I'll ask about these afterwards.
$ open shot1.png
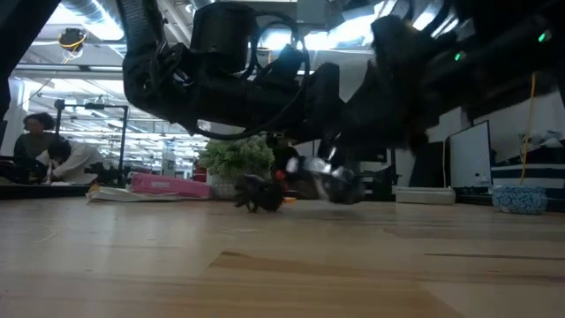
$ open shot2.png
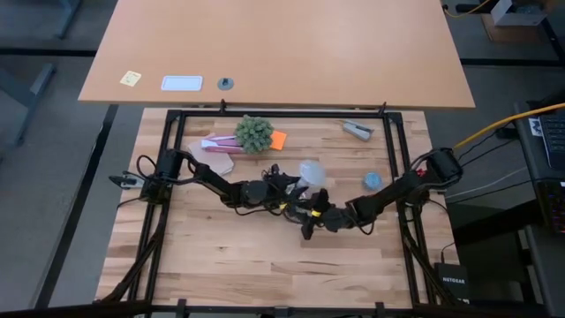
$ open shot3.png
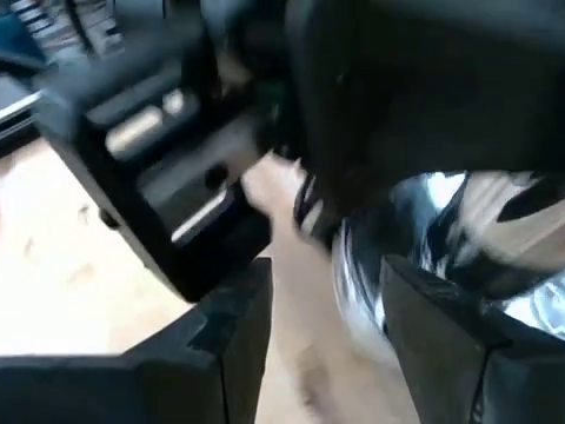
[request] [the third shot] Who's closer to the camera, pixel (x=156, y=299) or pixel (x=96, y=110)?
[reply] pixel (x=96, y=110)
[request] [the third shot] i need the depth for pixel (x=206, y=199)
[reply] roughly 3.2 inches
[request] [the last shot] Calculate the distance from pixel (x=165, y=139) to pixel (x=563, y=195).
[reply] roughly 3.5 inches
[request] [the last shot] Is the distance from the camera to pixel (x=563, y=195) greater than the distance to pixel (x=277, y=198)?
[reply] no
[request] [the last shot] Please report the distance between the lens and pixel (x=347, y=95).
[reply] roughly 3.0 inches
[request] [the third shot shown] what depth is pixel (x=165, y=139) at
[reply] roughly 3.0 inches
